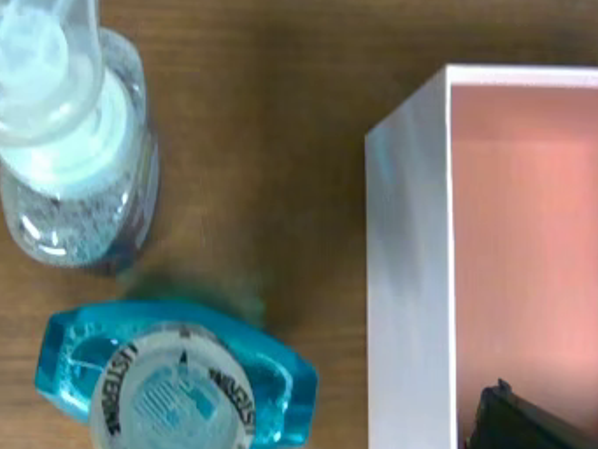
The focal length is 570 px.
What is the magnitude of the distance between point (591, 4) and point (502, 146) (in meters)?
0.099

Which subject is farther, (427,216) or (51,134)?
(427,216)

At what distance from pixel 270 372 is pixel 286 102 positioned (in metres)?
0.181

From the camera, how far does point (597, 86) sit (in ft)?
0.758

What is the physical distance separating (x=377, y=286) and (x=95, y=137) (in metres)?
0.168

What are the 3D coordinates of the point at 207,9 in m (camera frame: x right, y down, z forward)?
(-0.049, -0.115, 0.300)

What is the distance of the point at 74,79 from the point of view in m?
0.122

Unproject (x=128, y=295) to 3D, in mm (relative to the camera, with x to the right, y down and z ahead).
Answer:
(-84, 35, 273)

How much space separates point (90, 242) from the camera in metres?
0.175

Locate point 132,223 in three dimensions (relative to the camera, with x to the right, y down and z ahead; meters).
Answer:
(-0.062, 0.000, 0.204)

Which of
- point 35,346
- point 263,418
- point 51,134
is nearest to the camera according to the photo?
point 51,134

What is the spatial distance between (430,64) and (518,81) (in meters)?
0.101

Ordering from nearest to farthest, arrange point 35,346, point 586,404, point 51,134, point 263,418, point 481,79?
point 51,134 → point 263,418 → point 481,79 → point 35,346 → point 586,404

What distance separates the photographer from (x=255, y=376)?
0.150 m

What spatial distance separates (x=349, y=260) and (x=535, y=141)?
0.115 metres

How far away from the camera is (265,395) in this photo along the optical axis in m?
0.151

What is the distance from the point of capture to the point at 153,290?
0.906 ft

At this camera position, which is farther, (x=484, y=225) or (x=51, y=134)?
(x=484, y=225)

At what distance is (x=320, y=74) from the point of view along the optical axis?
30.6 cm

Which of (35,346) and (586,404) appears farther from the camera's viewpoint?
(586,404)

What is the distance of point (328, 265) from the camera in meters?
0.293

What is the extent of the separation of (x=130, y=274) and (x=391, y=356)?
0.421 ft

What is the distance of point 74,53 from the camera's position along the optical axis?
0.396ft
